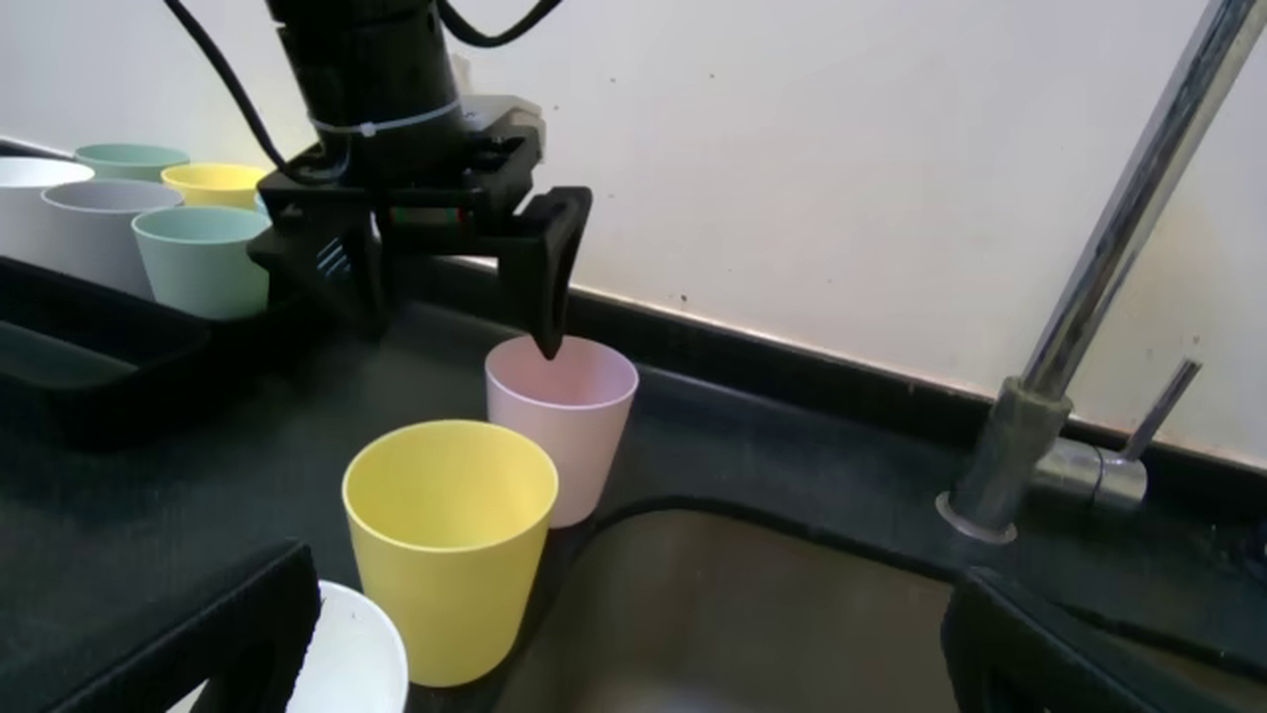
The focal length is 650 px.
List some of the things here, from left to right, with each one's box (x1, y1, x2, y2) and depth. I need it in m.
black tray: [0, 257, 327, 450], 0.406 m
gray cup: [42, 180, 184, 299], 0.408 m
light green cup: [75, 143, 190, 182], 0.542 m
light green cup: [133, 206, 269, 321], 0.392 m
yellow cup: [162, 162, 267, 210], 0.515 m
white cup: [168, 580, 410, 713], 0.185 m
yellow cup: [342, 420, 558, 687], 0.286 m
pink cup: [485, 337, 639, 527], 0.303 m
sink: [495, 511, 1267, 713], 0.317 m
metal faucet: [936, 0, 1267, 545], 0.363 m

